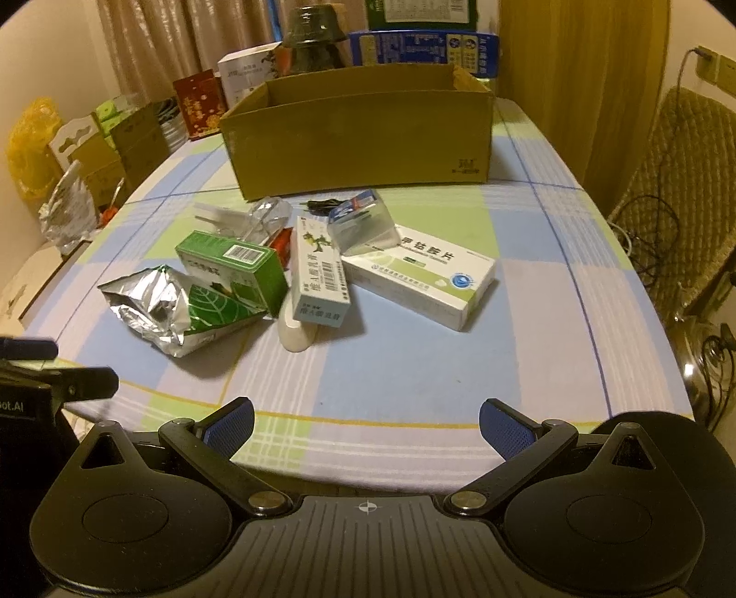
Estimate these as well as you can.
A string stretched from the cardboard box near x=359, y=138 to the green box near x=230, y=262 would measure 0.216 metres.
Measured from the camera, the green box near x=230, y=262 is 0.259 metres away.
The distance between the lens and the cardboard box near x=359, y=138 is 0.361 metres.
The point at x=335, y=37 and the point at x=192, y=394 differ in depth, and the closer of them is the point at x=192, y=394.
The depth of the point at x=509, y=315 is 0.267 metres.
